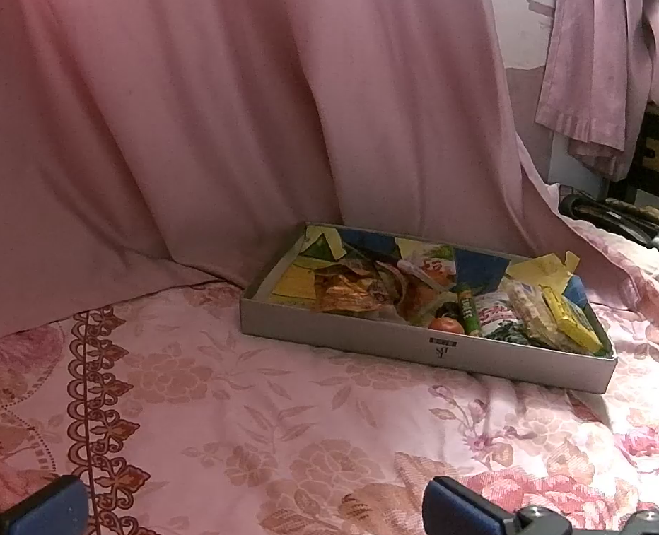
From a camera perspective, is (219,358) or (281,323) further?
(281,323)

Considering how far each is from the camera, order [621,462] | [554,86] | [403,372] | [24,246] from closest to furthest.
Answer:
[621,462], [403,372], [24,246], [554,86]

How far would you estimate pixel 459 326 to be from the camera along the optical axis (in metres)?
0.463

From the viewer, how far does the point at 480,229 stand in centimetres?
68.2

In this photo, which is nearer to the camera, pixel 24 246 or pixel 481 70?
pixel 24 246

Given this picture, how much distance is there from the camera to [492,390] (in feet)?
1.397

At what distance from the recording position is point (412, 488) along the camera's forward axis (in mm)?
315

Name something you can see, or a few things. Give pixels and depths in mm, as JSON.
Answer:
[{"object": "pink curtain", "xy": [41, 111], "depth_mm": 486}, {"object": "shallow grey cardboard box", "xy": [437, 349], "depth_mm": 443}]

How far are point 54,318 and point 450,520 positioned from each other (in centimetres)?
42.1

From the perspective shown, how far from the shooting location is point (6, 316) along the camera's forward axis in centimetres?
41.0

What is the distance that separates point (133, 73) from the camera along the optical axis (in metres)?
0.483

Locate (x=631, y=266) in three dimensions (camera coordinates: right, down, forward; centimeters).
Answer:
(38.6, -1.6, 59.2)

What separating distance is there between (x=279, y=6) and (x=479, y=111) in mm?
270

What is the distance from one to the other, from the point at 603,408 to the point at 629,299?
7.88 inches

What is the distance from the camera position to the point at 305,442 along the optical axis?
0.343m

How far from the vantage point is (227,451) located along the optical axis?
12.73 inches

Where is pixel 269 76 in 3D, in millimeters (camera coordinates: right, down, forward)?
(-65, -231, 601)

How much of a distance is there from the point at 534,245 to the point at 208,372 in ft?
1.529
